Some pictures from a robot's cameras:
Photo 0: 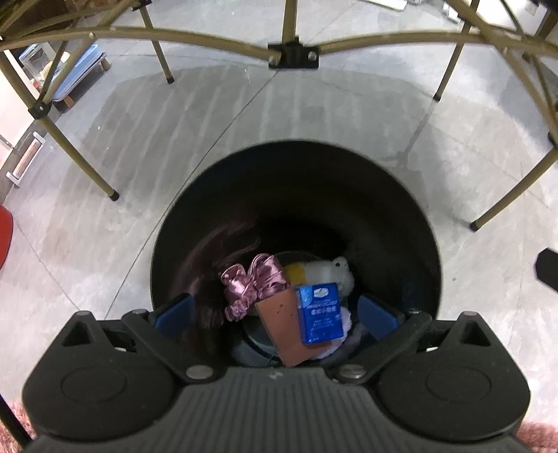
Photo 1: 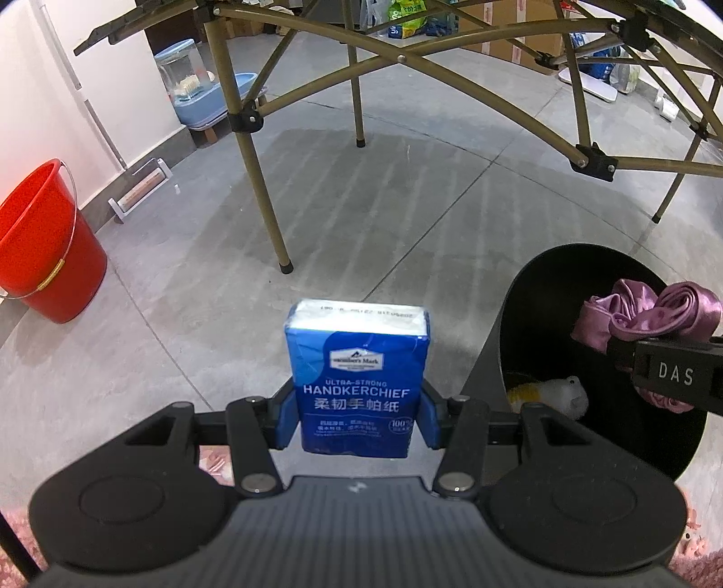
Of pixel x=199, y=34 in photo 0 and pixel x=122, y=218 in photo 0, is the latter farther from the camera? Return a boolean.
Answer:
true
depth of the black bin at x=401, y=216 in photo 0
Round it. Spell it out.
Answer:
eight inches
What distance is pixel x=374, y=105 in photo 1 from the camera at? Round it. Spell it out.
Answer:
thirty-eight inches
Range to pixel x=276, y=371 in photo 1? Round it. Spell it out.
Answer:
twenty inches
